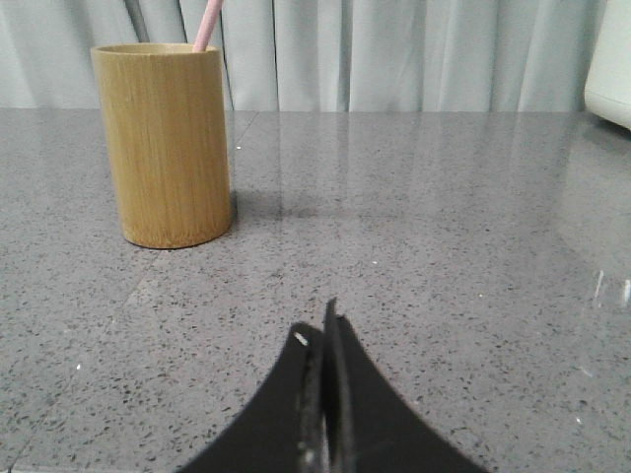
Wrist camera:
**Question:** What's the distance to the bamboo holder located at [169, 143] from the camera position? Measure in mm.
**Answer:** 312

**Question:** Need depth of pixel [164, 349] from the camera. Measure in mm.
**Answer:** 246

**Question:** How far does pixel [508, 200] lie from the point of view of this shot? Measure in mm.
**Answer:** 422

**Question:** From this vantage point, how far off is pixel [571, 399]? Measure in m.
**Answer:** 0.214

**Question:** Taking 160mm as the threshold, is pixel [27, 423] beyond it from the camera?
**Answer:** Yes

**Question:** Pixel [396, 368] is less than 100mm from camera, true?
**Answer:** No

